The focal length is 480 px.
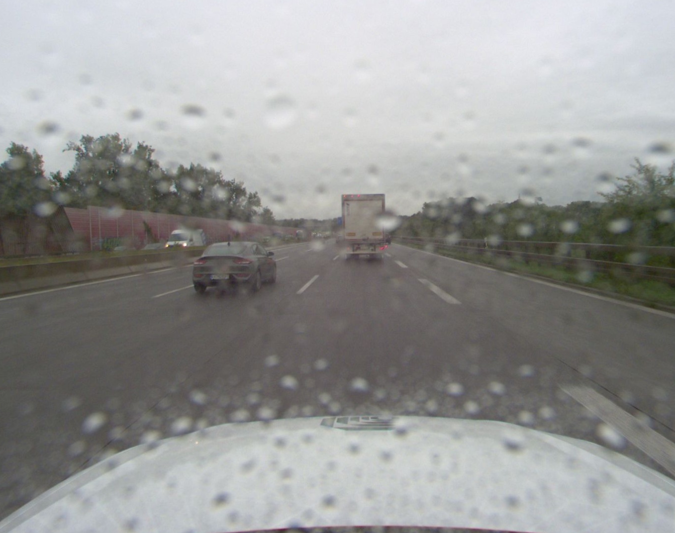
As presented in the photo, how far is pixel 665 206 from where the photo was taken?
18.4 m

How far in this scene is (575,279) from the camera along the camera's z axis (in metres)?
13.5

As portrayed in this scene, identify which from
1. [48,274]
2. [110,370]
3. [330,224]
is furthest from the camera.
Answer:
[330,224]

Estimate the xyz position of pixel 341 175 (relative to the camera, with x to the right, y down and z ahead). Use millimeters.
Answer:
(328, -5248, 27482)

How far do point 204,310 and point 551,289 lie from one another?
8.91 metres

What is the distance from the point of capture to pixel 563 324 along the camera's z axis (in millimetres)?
7827

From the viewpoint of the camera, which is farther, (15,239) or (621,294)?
(15,239)

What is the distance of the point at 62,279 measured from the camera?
17.0m

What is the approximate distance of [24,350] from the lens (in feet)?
23.1

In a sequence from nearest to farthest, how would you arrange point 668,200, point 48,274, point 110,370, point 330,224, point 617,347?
point 110,370 → point 617,347 → point 48,274 → point 668,200 → point 330,224

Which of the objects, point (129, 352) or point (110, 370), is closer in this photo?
point (110, 370)

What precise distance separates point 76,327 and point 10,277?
7.84 metres

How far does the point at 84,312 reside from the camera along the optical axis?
10.6m

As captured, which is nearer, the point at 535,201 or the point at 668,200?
the point at 668,200

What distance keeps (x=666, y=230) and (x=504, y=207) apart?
729 inches

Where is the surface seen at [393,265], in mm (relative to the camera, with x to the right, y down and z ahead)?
(2850, -94, 24021)

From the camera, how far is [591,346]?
6.38m

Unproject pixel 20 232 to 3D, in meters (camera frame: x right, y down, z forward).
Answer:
(-29.69, -3.31, 46.39)

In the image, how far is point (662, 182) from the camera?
19815mm

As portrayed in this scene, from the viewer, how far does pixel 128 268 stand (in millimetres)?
21749

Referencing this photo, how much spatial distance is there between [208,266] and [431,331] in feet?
20.2

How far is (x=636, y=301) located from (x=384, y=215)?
18.2 m

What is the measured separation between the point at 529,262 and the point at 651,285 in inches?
354
